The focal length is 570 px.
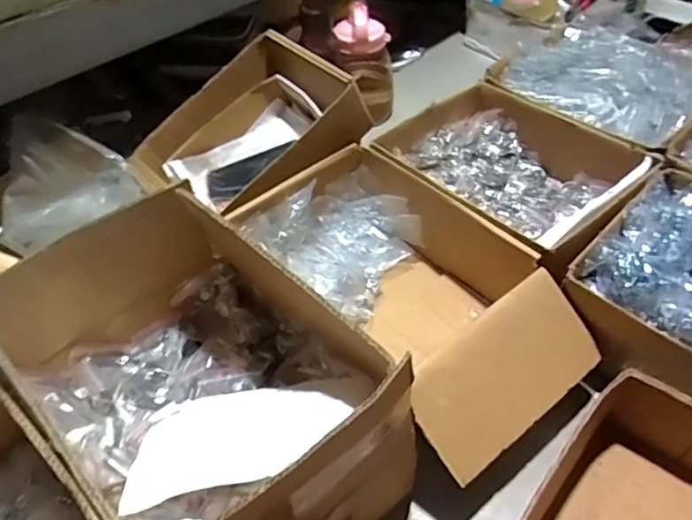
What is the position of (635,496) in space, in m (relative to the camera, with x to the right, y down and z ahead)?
(0.278, 0.228, 0.534)

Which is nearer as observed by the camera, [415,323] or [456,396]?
[456,396]

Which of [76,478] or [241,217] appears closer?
[76,478]

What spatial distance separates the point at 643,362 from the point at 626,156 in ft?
1.096

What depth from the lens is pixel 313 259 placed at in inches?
29.45

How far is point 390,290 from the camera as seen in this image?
0.776 m

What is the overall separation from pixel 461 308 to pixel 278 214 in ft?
0.882

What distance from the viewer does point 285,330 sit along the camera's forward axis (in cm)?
61.4

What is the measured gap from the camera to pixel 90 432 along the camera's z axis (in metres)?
0.565

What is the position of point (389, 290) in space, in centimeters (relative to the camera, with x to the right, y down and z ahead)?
(5.9, 4.1, 77.5)

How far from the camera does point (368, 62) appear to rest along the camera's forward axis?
1.026 meters

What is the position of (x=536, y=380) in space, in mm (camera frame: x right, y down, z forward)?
(196, 123, 578)

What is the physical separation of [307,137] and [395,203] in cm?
15.7

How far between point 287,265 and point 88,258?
25.6 cm

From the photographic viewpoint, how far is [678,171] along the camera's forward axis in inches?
28.81

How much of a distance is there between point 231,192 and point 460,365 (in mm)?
477

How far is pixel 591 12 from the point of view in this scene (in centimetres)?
114.5

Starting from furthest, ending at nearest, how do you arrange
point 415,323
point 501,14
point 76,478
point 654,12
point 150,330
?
point 654,12, point 501,14, point 415,323, point 150,330, point 76,478

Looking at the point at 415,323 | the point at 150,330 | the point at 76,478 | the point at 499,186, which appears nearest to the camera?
the point at 76,478

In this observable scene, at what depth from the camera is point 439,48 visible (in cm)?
124.5

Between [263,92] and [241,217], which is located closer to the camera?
[241,217]

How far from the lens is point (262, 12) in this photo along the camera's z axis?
95.5 cm

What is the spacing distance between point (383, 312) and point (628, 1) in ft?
3.183
